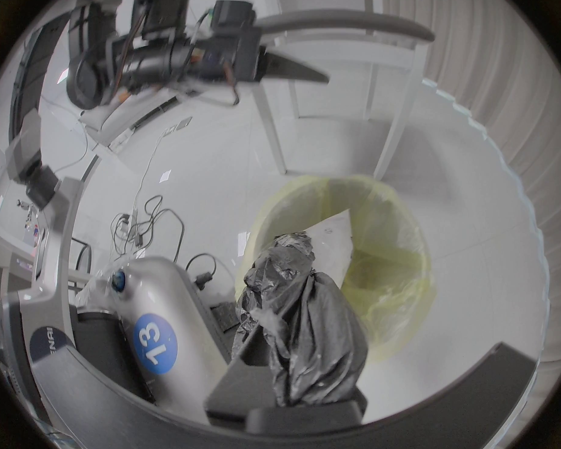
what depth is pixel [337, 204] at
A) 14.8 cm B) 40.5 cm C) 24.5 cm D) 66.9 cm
C)
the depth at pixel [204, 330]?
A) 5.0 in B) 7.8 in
B)
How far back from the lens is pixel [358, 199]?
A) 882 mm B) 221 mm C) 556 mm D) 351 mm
B)
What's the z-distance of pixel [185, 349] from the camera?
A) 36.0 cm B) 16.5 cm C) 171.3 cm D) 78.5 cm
B)
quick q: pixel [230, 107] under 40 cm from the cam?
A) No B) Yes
A)
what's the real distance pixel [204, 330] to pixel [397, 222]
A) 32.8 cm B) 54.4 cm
A)
